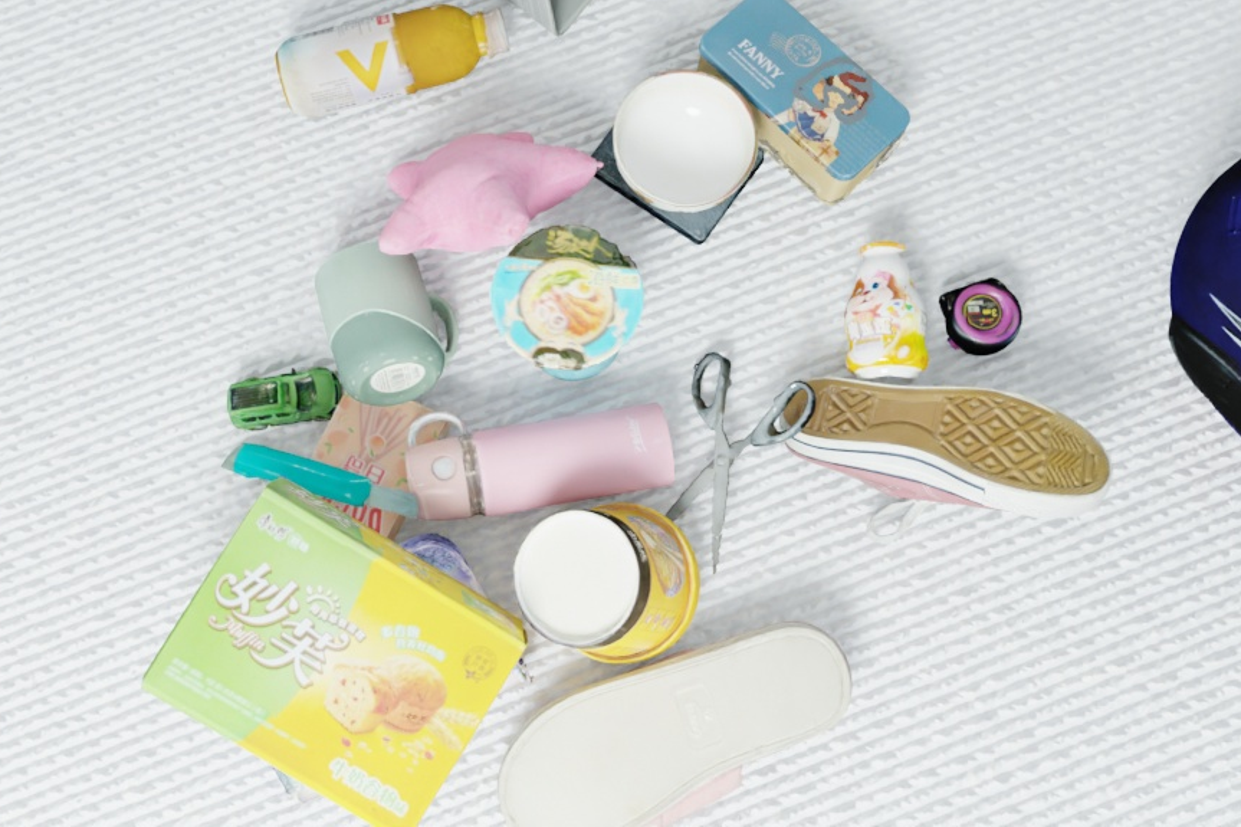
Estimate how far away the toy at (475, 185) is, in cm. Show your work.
Edges: (387, 179), (596, 170)
Real span ≈ 16.1 cm
Span in the image = √((596 − 387)² + (179 − 170)²) = 209 px
Focal length ≈ 1320 px
Distance from the camera = focal length × real span / span in the image = 1320 × 16.1 / 209 = 101.7 cm
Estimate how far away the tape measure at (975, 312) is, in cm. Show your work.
Edges: (946, 331), (1021, 308)
Real span ≈ 6.2 cm
Span in the image = √((1021 − 946)² + (331 − 308)²) = 78 px
Distance from the camera = focal length × real span / span in the image = 1320 × 6.2 / 78 = 104.9 cm
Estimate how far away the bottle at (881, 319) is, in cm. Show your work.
Edges: (883, 240), (887, 381)
Real span ≈ 10.9 cm
Span in the image = √((887 − 883)² + (381 − 240)²) = 141 px
Distance from the camera = focal length × real span / span in the image = 1320 × 10.9 / 141 = 102.0 cm
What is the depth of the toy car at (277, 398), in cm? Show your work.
Edges: (227, 407), (342, 390)
Real span ≈ 9.2 cm
Span in the image = √((342 − 227)² + (407 − 390)²) = 116 px
Distance from the camera = focal length × real span / span in the image = 1320 × 9.2 / 116 = 104.7 cm
